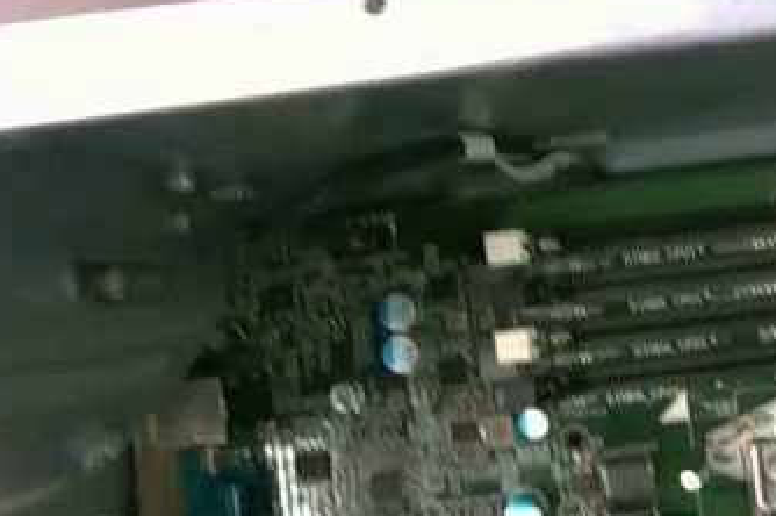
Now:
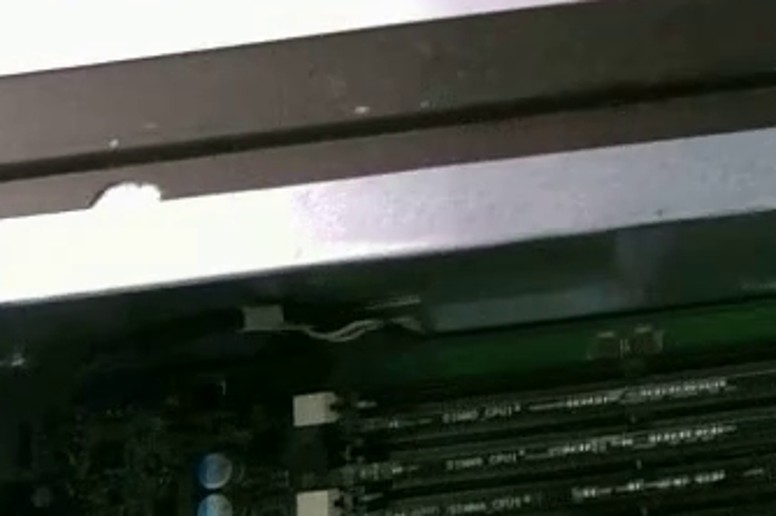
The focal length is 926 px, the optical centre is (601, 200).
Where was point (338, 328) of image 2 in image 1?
[532, 163]
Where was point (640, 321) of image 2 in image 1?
out of view
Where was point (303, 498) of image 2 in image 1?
[500, 336]
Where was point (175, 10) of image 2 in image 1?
out of view
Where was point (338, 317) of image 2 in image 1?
[535, 151]
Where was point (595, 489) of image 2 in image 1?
out of view
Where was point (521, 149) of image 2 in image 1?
out of view
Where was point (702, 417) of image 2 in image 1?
out of view
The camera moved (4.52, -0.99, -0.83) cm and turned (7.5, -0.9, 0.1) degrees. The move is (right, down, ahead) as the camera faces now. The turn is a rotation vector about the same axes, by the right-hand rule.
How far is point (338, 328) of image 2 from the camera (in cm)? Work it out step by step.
Same point in image 1: (532, 163)
Lens distortion: small
Corrected for the turn = (532, 163) rotated by (-7.5, 0.9, -0.1) degrees = (546, 285)
Disparity in x = 546 - 338 = 208 px
Pixels from centre = 546 - 601 = -55 px
Depth = (focal length · move right - pixels from centre · move ahead) / disparity = (926 · 4.52 - (-55) · (-0.83)) / 208 = (4185.52 - 45.65) / 208 = 4139.87 / 208 = 19.9 cm
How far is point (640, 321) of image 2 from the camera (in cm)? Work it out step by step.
Same point in image 1: out of view, so can't triangulate
Estimated depth ≈ 21.5 cm
